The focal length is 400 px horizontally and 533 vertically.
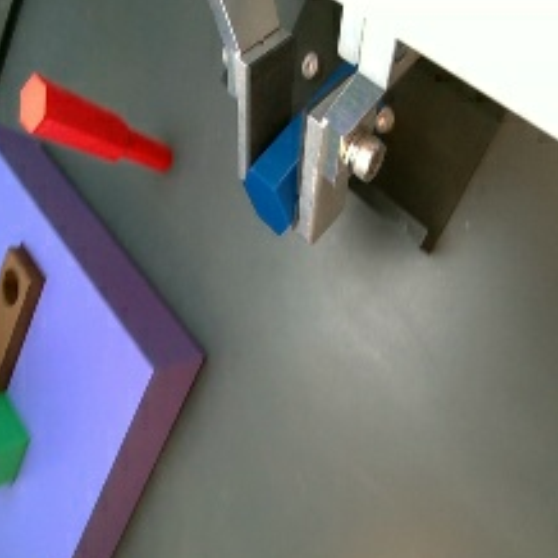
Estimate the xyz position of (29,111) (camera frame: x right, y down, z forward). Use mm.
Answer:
(-127, -64, 197)

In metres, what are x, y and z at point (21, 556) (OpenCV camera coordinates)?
(-0.176, 0.143, 0.268)

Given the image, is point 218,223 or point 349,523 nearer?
point 349,523

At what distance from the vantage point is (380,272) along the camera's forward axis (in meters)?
0.224

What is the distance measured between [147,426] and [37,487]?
88 millimetres

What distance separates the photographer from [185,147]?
10.99 inches

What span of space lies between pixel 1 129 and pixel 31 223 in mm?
97

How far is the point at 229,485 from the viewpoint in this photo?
0.862 ft

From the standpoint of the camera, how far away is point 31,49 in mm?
352

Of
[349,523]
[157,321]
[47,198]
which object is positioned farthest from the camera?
[47,198]

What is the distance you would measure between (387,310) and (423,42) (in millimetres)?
159

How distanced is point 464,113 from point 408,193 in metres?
0.039

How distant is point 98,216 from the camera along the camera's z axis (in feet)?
1.030

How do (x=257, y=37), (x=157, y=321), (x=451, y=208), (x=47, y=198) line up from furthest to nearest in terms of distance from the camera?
(x=47, y=198) → (x=157, y=321) → (x=451, y=208) → (x=257, y=37)

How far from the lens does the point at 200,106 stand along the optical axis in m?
0.274

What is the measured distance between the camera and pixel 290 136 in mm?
150

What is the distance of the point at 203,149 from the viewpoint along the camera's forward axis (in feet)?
0.895

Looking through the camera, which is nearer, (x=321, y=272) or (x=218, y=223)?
(x=321, y=272)

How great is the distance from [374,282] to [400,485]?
0.083 m

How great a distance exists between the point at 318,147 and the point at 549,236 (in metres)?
0.137

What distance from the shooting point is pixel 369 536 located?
225 millimetres

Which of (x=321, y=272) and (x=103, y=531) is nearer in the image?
(x=321, y=272)

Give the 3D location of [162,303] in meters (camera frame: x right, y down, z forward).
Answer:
(-0.082, 0.013, 0.280)
